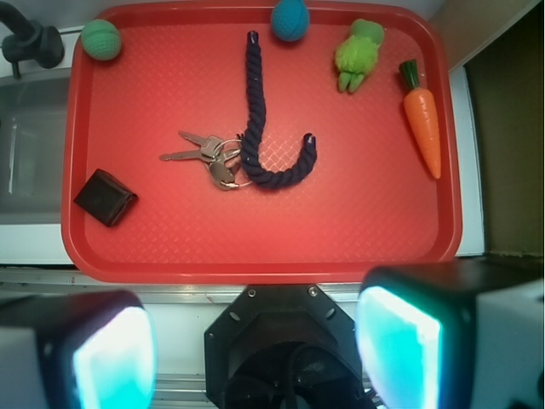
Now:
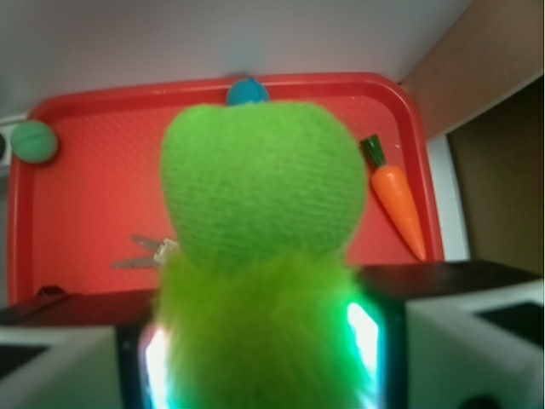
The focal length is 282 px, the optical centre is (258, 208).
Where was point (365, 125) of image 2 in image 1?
[395, 54]
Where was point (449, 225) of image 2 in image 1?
[463, 149]
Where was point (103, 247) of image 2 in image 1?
[153, 140]
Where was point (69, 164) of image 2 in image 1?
[126, 68]
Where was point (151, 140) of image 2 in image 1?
[201, 51]
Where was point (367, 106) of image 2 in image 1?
[397, 38]
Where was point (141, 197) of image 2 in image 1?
[190, 99]
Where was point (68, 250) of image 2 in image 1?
[121, 141]
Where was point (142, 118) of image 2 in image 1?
[194, 31]
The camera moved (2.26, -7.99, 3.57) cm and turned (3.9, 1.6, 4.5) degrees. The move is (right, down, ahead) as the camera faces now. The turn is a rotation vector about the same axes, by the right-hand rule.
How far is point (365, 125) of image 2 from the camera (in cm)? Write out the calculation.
In image 1: (395, 54)
Lens distortion: too large to triangulate
Depth ≈ 28.7 cm
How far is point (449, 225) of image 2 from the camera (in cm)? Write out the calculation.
In image 1: (463, 149)
Lens distortion: too large to triangulate
Depth ≈ 27.4 cm
